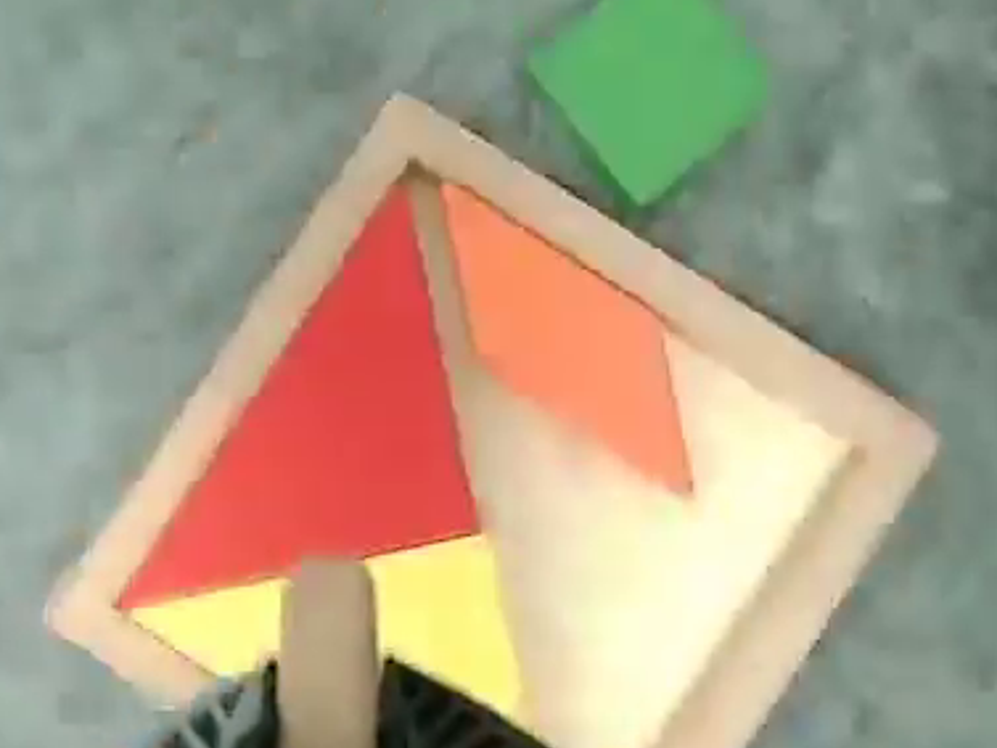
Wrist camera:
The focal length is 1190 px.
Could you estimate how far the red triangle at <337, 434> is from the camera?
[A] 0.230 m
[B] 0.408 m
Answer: A
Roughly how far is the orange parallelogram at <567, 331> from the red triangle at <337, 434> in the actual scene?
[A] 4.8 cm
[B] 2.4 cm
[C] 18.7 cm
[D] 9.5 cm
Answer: A
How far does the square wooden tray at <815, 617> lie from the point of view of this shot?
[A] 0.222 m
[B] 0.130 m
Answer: A
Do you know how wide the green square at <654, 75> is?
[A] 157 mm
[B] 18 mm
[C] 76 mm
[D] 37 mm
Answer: D
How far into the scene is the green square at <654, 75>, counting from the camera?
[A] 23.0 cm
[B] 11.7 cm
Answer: A
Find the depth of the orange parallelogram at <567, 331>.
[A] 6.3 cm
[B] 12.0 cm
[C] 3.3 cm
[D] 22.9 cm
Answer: D
